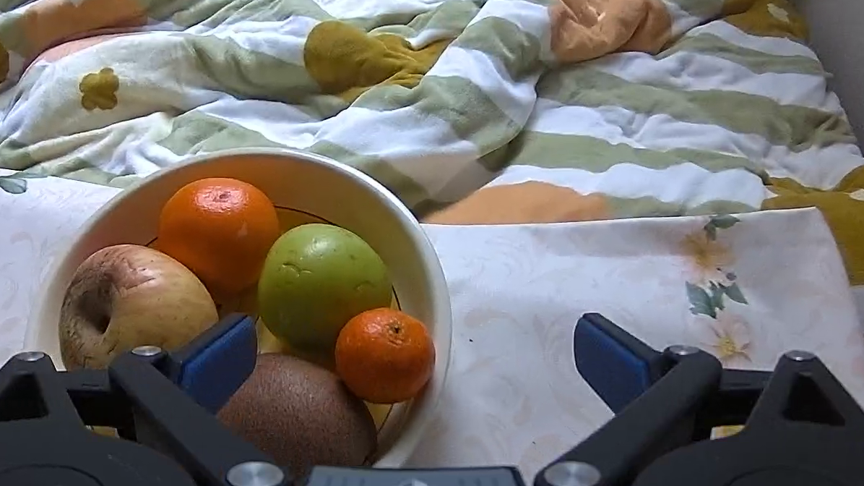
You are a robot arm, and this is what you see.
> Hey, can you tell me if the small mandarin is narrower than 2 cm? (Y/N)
N
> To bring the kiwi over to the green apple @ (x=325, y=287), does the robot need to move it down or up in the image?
up
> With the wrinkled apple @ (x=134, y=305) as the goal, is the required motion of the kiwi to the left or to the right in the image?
left
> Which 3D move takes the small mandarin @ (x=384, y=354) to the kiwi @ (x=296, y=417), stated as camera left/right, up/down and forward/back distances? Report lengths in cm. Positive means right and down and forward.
-3.0, +2.1, -0.8
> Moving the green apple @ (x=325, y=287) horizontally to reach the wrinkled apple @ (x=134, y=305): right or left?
left
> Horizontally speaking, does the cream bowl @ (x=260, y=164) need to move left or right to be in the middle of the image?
right
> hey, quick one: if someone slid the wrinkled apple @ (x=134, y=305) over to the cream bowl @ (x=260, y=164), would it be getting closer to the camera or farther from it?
farther
